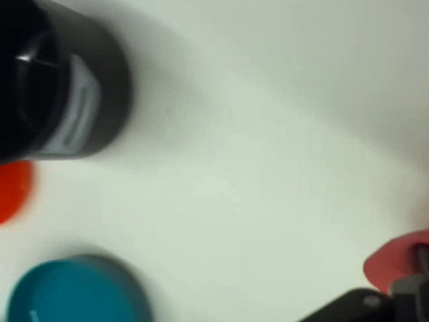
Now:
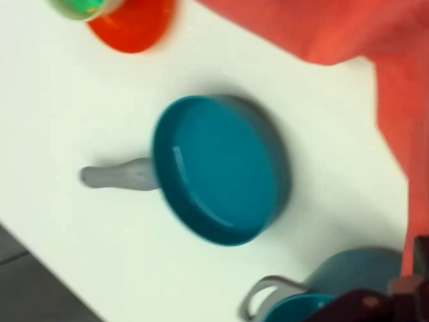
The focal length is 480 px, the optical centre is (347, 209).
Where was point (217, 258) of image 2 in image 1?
out of view
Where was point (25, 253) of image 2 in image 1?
out of view
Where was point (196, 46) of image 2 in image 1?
[53, 217]
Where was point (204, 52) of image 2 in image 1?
[61, 221]
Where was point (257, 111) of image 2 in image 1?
[116, 267]
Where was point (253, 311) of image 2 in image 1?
out of view
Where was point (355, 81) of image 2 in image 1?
[203, 233]
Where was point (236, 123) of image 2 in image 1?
[96, 280]
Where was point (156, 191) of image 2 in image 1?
out of view
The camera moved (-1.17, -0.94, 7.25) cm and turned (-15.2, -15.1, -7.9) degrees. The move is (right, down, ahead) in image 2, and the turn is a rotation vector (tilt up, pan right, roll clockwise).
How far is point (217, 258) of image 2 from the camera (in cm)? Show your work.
Same point in image 1: out of view, so can't triangulate
Depth ≈ 41.9 cm
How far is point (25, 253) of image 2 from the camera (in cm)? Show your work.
Same point in image 1: out of view, so can't triangulate
Depth ≈ 78.3 cm
